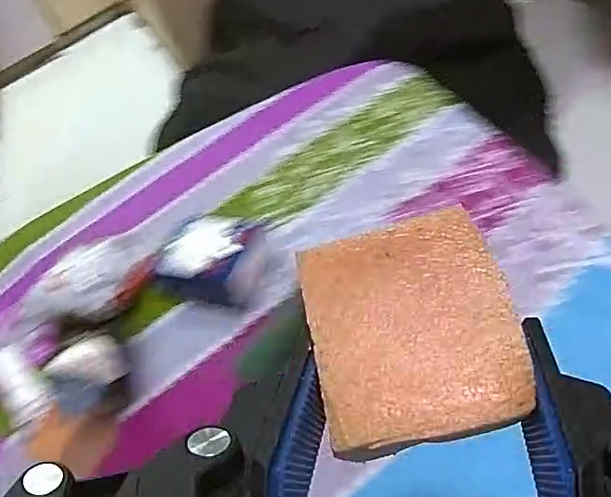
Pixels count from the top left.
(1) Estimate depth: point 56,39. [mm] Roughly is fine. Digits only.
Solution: 2771
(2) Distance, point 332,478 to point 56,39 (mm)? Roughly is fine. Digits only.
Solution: 3127
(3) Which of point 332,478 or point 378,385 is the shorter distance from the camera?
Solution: point 378,385
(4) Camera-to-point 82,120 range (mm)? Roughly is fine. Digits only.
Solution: 2020
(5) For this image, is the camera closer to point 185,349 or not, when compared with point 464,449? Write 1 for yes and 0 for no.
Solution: 0
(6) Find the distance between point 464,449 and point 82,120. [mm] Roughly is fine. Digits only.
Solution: 2084
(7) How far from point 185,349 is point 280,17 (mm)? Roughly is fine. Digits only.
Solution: 1026
